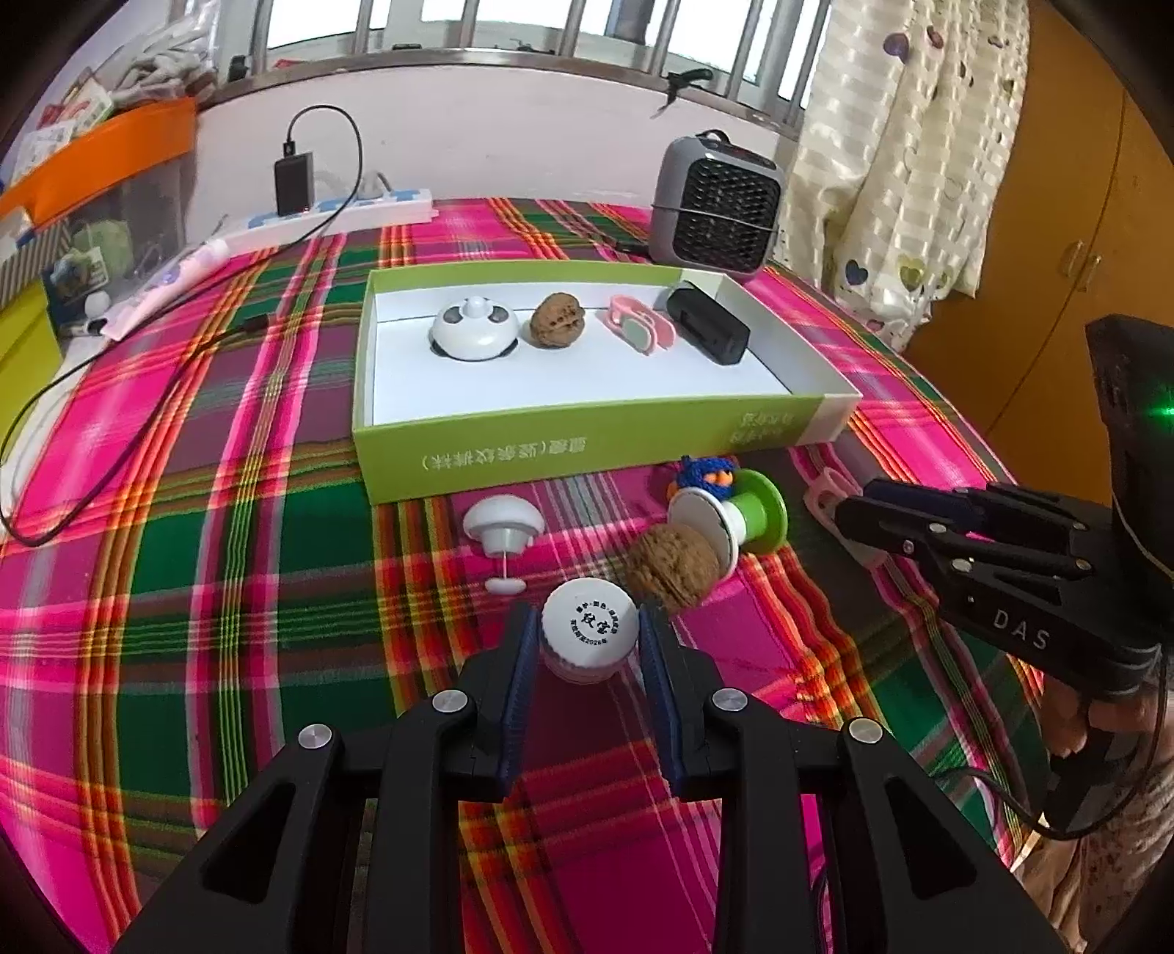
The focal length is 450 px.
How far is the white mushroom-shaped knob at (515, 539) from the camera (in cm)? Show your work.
Real size: about 2.0 cm
Edge pixels: (485, 552), (545, 528)
Size in pixels = sqrt((545 - 485)^2 + (552 - 528)^2) = 65 px
Distance from the camera = focal length * real size / size in pixels = 450 * 2.0 / 65 = 13.8 cm
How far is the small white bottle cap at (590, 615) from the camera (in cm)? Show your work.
Real size: about 2.9 cm
Edge pixels: (590, 577), (590, 683)
Size in pixels = 683 - 577 = 106 px
Distance from the camera = focal length * real size / size in pixels = 450 * 2.9 / 106 = 12.3 cm
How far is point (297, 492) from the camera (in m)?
0.150
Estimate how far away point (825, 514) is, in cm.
18.3
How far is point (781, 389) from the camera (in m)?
0.257
